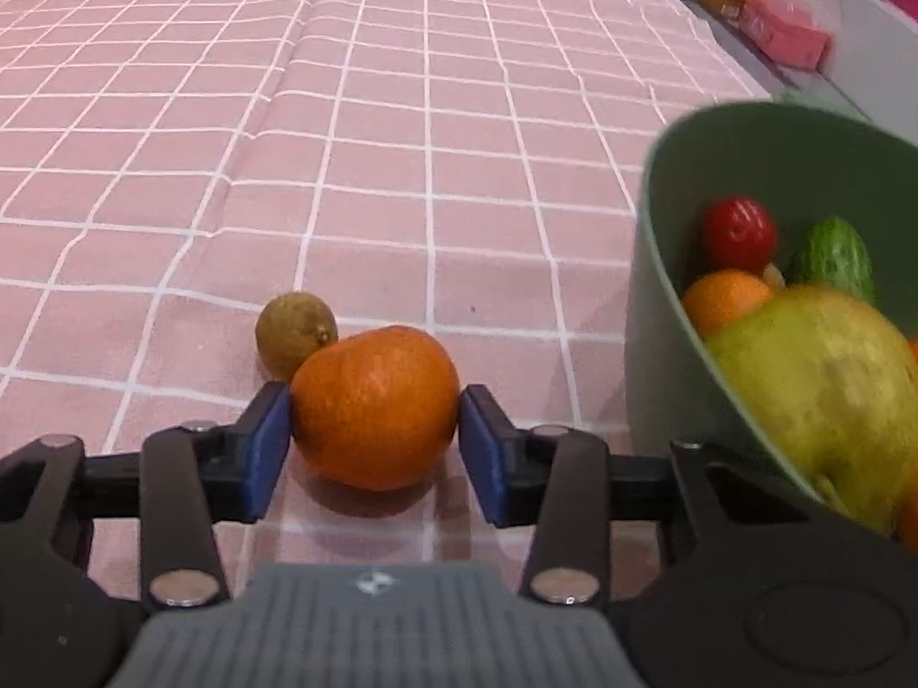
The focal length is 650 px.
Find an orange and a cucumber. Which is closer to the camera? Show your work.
Orange: at (374, 400), depth ≈ 13.3 cm
Cucumber: at (835, 260), depth ≈ 18.3 cm
Comparison: 13.3 < 18.3
Closer to the camera: orange
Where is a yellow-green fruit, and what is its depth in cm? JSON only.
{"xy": [816, 365], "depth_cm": 10.1}
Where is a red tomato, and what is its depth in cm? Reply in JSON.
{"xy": [739, 236], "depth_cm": 18.4}
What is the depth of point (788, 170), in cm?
20.0
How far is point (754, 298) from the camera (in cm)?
16.8
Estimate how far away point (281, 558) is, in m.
0.152
